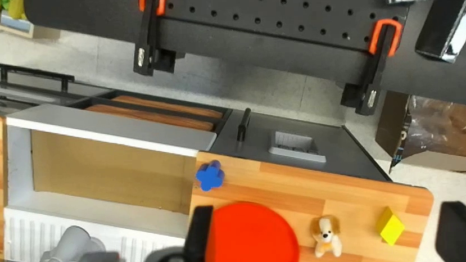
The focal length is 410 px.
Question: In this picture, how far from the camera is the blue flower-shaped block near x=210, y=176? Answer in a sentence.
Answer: The camera is 0.648 m from the blue flower-shaped block near x=210, y=176.

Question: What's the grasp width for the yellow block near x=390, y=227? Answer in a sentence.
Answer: That'd be about 0.042 m.

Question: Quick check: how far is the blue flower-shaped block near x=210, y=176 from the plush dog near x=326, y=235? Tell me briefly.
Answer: Around 0.211 m, point to point.

